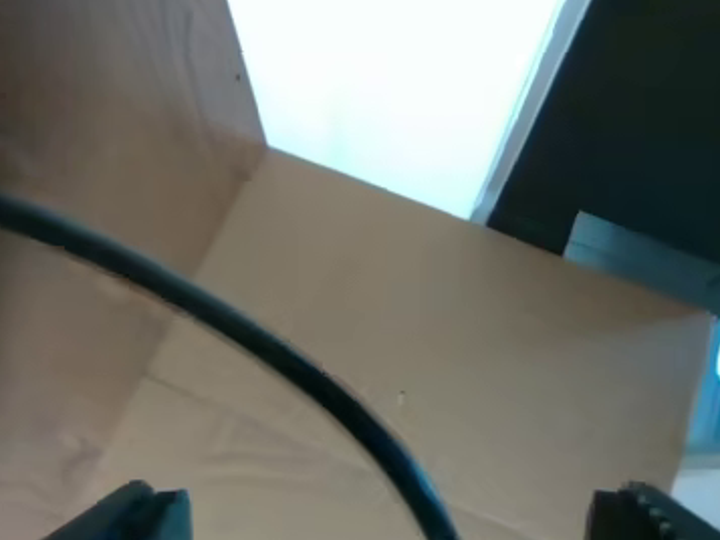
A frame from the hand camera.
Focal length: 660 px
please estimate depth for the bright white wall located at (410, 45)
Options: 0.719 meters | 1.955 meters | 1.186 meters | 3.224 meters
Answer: 0.719 meters
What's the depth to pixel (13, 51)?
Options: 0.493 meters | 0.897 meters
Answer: 0.493 meters
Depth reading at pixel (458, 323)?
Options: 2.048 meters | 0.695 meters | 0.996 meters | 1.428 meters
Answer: 0.996 meters
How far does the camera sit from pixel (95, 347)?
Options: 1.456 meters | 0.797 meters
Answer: 0.797 meters
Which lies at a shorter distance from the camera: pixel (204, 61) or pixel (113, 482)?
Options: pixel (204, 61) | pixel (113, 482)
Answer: pixel (204, 61)
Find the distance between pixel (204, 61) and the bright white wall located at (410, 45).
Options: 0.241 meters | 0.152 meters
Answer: 0.241 meters
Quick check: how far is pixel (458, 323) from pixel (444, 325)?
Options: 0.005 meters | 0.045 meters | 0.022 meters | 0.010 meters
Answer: 0.022 meters
